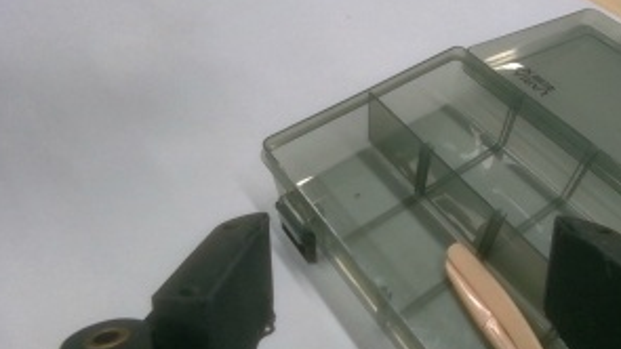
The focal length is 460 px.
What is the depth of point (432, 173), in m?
0.23
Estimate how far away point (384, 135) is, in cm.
25.0
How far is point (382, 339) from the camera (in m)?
0.21
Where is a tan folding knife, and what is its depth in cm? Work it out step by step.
Position in the image: (502, 324)
Edges: (486, 338), (520, 313)
Apparent span = √((520 - 486)² + (338 - 313)²) = 42 px
Physical span ≈ 1.9 cm
Distance = focal length × physical span / apparent span = 460 × 1.9 / 42 = 20.8 cm
